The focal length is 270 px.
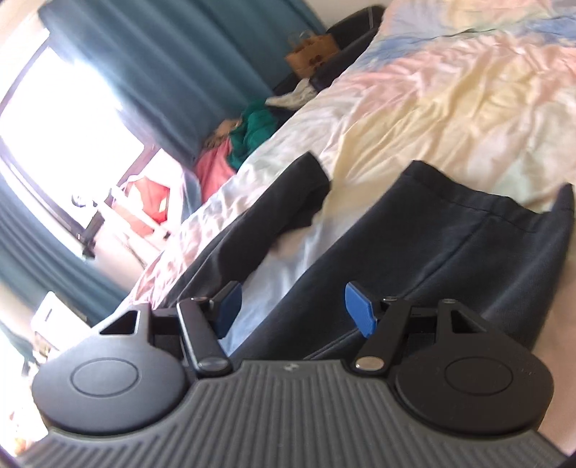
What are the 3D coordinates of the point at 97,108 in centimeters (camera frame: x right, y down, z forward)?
(-136.0, -79.8, 136.0)

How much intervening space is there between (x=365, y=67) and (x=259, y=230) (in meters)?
0.598

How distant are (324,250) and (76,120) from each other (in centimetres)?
199.7

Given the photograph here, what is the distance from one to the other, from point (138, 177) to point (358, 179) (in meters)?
1.232

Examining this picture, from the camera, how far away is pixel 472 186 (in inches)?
9.58

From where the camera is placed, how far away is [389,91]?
19.41 inches

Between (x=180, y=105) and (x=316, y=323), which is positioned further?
(x=180, y=105)

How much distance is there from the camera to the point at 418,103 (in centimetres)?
41.0

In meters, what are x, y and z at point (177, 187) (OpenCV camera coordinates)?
(-0.629, -0.198, 1.354)

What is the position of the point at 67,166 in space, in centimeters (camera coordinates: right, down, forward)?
(-161.4, -40.9, 137.3)

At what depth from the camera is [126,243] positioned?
1142mm

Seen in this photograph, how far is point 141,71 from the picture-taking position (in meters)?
1.218

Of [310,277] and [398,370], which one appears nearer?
[398,370]

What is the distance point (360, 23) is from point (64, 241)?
2.345 meters

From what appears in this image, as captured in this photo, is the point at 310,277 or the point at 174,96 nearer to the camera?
the point at 310,277

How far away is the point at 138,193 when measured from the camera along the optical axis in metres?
1.234

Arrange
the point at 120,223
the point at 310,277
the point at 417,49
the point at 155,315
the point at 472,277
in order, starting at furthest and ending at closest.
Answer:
the point at 120,223 → the point at 417,49 → the point at 310,277 → the point at 472,277 → the point at 155,315

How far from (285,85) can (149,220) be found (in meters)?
1.156

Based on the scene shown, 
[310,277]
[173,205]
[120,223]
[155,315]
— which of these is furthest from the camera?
[173,205]

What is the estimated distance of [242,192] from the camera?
603mm

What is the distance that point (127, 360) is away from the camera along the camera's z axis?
51 mm

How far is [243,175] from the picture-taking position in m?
0.658

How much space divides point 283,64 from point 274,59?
67 mm
